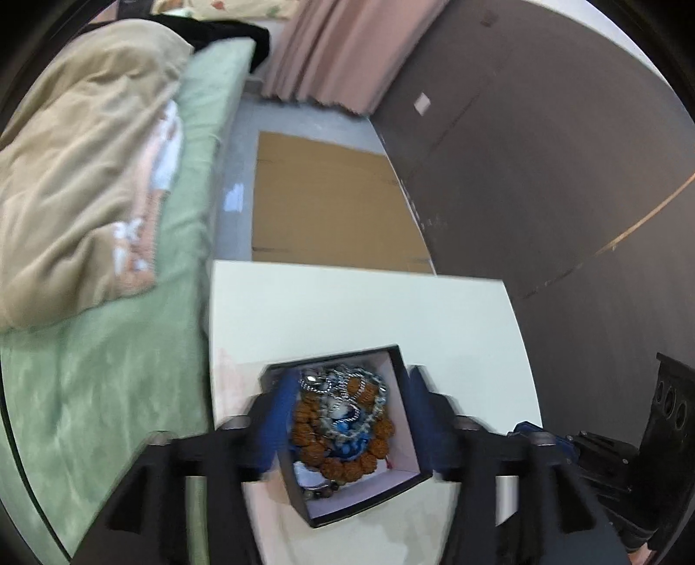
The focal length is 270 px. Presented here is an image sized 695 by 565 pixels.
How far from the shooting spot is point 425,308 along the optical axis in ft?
1.034

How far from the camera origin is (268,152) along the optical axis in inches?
37.32

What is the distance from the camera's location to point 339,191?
1001 millimetres

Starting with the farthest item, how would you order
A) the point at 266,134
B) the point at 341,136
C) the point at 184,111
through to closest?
1. the point at 341,136
2. the point at 266,134
3. the point at 184,111

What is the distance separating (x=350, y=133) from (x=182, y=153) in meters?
1.239

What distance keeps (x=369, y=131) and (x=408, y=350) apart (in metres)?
1.504

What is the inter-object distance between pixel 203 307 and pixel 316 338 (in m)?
0.114

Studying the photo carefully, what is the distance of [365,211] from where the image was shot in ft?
3.307

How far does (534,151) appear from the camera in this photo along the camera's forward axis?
0.579m

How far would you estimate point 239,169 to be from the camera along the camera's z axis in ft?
2.802

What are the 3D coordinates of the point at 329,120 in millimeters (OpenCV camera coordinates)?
(-109, -1017, 1245)

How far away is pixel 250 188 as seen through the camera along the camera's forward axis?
2.752ft

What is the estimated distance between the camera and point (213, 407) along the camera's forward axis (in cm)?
18.2

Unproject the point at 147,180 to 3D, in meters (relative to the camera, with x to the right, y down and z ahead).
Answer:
(-0.222, -0.134, 0.210)

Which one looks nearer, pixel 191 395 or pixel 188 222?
pixel 191 395

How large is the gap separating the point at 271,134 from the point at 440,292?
1.110 meters

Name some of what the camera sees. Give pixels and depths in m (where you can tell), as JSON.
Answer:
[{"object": "rumpled beige quilt", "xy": [83, 174]}, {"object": "black jewelry box", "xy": [404, 417], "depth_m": 0.199}]

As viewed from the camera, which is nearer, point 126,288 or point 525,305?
point 126,288
